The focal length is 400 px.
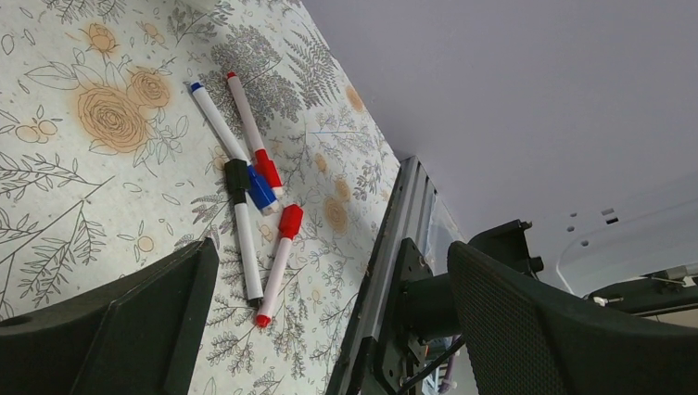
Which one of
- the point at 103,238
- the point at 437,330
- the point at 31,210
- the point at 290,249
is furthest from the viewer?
the point at 437,330

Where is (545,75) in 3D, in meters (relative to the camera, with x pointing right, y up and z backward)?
(0.284, 0.176, -0.582)

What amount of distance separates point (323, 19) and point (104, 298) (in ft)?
1.88

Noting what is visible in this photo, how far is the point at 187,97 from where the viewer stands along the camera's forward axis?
0.28 metres

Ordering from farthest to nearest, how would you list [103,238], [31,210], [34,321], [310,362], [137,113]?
[310,362], [137,113], [103,238], [31,210], [34,321]

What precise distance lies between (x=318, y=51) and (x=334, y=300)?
0.33 m

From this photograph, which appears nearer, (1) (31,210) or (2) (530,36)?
(1) (31,210)

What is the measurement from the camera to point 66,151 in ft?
0.65

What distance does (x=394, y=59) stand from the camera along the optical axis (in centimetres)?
61.1

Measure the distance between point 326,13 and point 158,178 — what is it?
43.7 cm

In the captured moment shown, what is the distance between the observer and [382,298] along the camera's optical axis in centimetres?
40.7

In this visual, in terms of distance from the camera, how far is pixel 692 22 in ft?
1.67

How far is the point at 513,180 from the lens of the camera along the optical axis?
26.70 inches

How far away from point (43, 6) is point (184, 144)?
10.6cm

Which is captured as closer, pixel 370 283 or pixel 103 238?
pixel 103 238

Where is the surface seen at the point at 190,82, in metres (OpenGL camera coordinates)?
(-0.119, 0.086, -0.293)

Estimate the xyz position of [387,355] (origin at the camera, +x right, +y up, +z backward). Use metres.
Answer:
(0.034, -0.142, -0.360)

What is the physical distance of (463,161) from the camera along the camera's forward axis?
26.75 inches

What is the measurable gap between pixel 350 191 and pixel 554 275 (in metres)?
0.21

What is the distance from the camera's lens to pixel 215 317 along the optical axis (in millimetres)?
238

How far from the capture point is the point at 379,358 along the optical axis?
13.98 inches

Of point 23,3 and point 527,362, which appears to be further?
point 23,3

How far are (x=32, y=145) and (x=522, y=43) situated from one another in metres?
0.58
